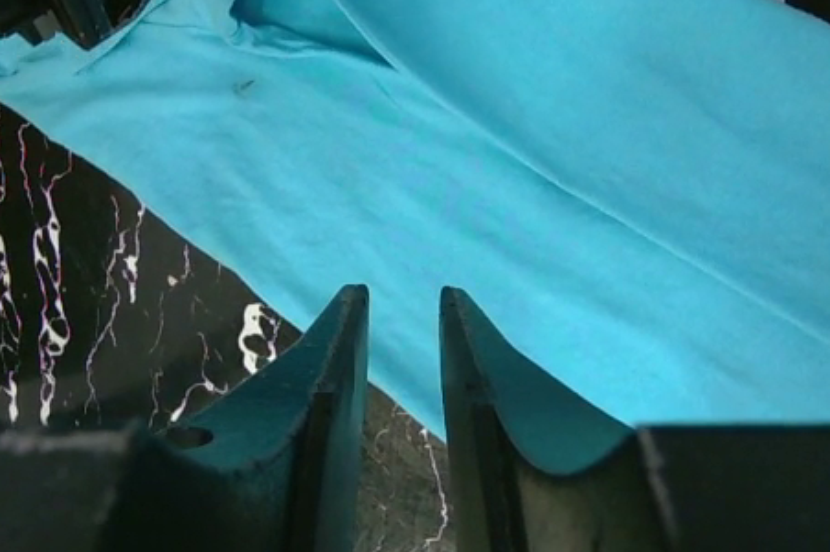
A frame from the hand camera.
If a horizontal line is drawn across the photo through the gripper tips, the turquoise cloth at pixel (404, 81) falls above it.
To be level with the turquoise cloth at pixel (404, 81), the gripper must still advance 14.4 cm.
